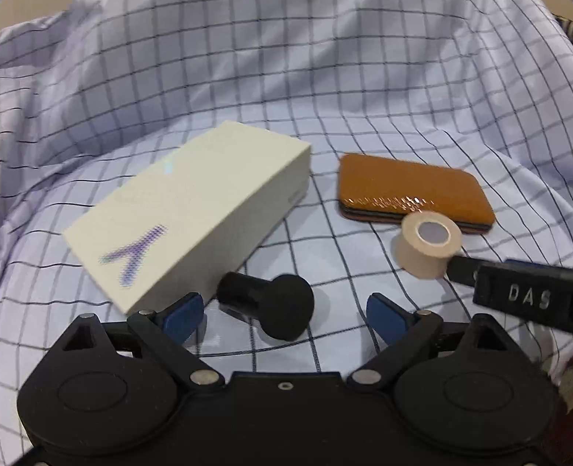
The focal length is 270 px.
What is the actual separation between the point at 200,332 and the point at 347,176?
0.564 feet

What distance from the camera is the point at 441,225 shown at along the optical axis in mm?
183

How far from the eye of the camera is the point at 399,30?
0.905 feet

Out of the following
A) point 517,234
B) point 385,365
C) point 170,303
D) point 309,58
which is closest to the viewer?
point 385,365

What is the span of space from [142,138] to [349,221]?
0.296m

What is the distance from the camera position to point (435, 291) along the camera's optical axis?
6.52 inches

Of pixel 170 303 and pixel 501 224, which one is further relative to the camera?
pixel 501 224

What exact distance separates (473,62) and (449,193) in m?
0.269

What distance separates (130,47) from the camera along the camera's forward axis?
0.765 feet

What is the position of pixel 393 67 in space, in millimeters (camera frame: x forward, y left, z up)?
(312, -149, 231)

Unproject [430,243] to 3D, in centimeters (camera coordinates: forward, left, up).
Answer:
(17.5, -10.2, -0.7)

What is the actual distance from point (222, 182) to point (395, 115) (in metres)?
0.301

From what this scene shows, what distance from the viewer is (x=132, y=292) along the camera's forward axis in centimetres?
11.5

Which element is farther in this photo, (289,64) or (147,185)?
(289,64)

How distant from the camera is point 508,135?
0.265 metres

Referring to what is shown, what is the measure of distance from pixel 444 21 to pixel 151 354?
0.479 m

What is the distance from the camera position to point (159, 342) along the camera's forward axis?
7.2cm

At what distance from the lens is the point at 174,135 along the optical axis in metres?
0.321

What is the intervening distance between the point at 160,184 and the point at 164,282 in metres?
0.077

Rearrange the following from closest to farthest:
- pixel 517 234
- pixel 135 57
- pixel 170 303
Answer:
pixel 170 303 → pixel 517 234 → pixel 135 57

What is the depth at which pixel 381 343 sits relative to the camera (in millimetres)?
144

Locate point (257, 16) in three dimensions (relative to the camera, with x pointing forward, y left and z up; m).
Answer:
(0.274, 0.038, 0.281)
